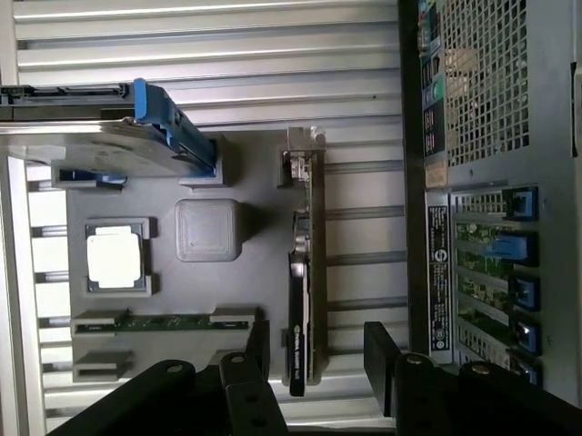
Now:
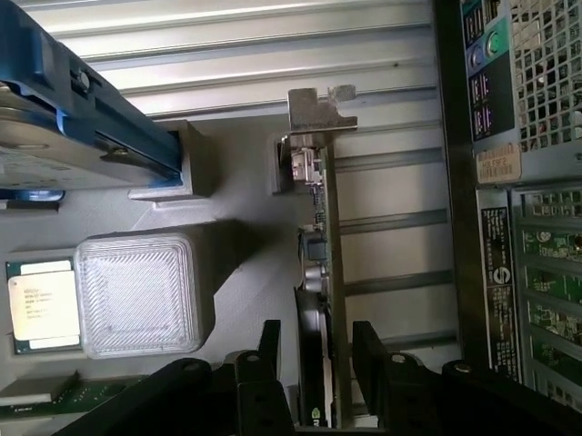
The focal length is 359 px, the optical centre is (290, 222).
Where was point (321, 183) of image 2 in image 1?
[308, 180]
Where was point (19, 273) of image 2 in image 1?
[94, 234]
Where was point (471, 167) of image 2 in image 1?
[422, 175]
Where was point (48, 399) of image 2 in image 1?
[112, 322]
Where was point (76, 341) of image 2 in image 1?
[132, 285]
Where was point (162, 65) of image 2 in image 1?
[202, 89]
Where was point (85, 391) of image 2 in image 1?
[136, 320]
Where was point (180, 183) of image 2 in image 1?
[213, 175]
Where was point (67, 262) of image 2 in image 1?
[129, 228]
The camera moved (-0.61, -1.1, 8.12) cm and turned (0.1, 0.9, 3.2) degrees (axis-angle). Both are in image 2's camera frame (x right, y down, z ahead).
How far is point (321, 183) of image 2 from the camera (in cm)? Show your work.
Same point in image 1: (308, 180)
Lens distortion: small
Without the rotation = (308, 180) rotated by (-0.1, -0.9, -3.2) degrees = (300, 180)
Shift in x = 300 − 321 = -21 px
Pixels from centre = 300 − 290 = 10 px
Depth = (focal length × move right − pixels from centre × move ahead) ÷ shift = (359 × (-0.61) − 10 × 8.12) ÷ (-21) = (-218.99 − 81.2) ÷ (-21) = -300.19 ÷ (-21) = 14.3 cm
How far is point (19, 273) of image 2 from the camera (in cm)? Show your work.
Same point in image 1: (94, 234)
Lens distortion: small
Without the rotation = (94, 234) rotated by (-0.1, -0.9, -3.2) degrees = (88, 246)
Shift in x = 88 − 19 = 69 px
Pixels from centre = 88 − 290 = -202 px
Depth = (focal length × move right − pixels from centre × move ahead) ÷ shift = (359 × (-0.61) − (-202) × 8.12) ÷ 69 = (-218.99 − (-1640.24)) ÷ 69 = 1421.25 ÷ 69 = 20.6 cm
